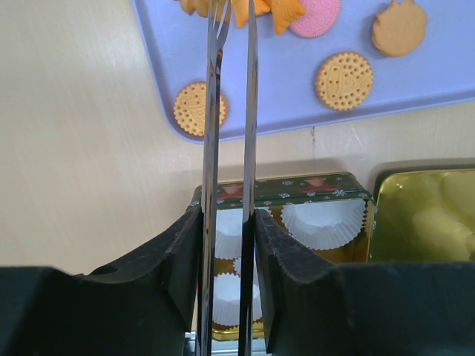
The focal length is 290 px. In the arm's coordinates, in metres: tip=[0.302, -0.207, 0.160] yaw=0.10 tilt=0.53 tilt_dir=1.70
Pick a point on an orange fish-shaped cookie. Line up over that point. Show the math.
Orange fish-shaped cookie: pixel (287, 14)
Where the gripper would land: (236, 146)
Offset right in the picture: about 0.041 m
Offset up in the picture: about 0.107 m
Picture right, in the arm's axes = (cos(yaw), sin(yaw)) = (cos(0.10), sin(0.10)) = (0.995, 0.100)
Picture up, in the arm's axes = (-sin(yaw), cos(yaw)) = (-0.100, 0.995)
Move = offset right * picture right + offset up * picture up = 0.041 * (0.995, 0.100) + 0.107 * (-0.100, 0.995) = (0.030, 0.111) m
Target = tip + move = (0.302, -0.207) + (0.030, 0.111) = (0.332, -0.096) m
Distance to move = sqrt(0.030^2 + 0.111^2) = 0.115 m
Lined up already (within 0.02 m)? 0.115 >= 0.02, so no
